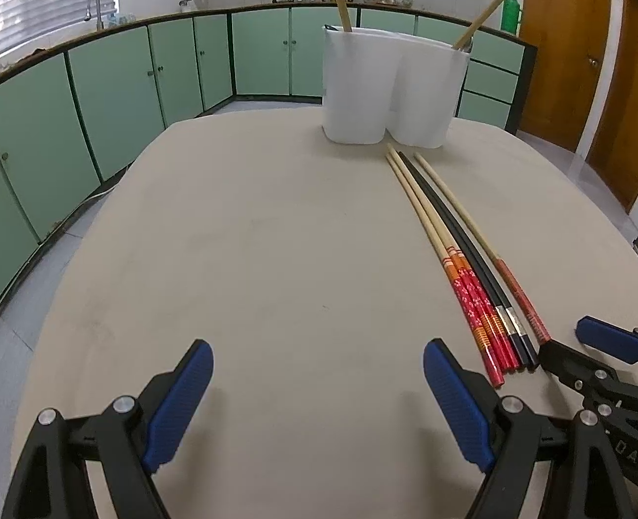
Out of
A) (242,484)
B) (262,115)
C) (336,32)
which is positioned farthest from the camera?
(262,115)

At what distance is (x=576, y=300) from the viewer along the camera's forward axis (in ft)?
0.52

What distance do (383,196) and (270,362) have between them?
0.16 meters

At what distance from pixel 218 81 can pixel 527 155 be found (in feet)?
6.96

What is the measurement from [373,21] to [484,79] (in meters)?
0.82

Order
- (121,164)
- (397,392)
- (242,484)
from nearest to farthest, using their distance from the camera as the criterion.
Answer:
1. (242,484)
2. (397,392)
3. (121,164)

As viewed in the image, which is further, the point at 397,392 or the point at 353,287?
the point at 353,287

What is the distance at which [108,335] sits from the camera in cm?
13.9

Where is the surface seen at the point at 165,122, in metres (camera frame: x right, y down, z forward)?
(-0.866, -0.773, 1.419)

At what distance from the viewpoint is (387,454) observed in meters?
0.10

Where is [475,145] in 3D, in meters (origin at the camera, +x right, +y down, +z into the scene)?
(0.201, -0.148, 0.333)

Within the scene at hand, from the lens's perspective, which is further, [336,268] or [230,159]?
[230,159]

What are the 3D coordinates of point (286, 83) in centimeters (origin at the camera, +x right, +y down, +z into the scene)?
(-23.9, -129.3, 195.3)

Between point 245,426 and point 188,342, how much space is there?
0.05 metres

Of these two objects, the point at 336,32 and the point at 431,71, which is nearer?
the point at 336,32

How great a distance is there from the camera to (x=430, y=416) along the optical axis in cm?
11.6

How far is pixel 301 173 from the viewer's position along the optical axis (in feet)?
0.84

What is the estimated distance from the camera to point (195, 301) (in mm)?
160

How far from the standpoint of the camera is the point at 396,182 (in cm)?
25.1

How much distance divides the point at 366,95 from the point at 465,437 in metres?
0.28

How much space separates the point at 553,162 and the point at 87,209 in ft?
9.59

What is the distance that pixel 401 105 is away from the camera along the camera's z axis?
0.28 meters

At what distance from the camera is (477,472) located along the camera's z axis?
9.4 cm
